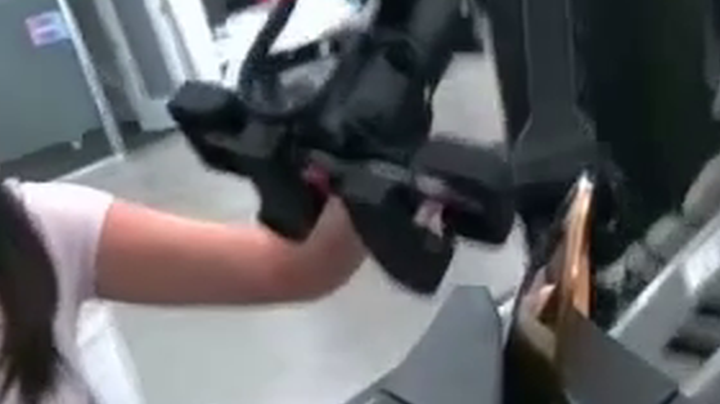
- Nearer to camera: the point at (6, 294), or the point at (75, 29)?
- The point at (6, 294), by the look of it.
- which one closer to camera, the point at (225, 338) or the point at (271, 279)?
- Closer: the point at (271, 279)
- Measure the straight-line distance from the point at (397, 402) to the point at (271, 279). Give it in meters.
- Straight line: 0.60 m.
- Distance of the point at (73, 73) from the lens, in meters?
- About 4.18 m.
- I'd like to know the distance between the point at (225, 338) and the point at (6, 294). Give it in meters.
- It comes to 2.48 m.
- The point at (75, 29) from the point at (104, 83), distance, in meters?
- Looks like 0.29 m.
- Distance of the point at (397, 402) from the lens, in meters?
- I'd estimate 0.07 m.
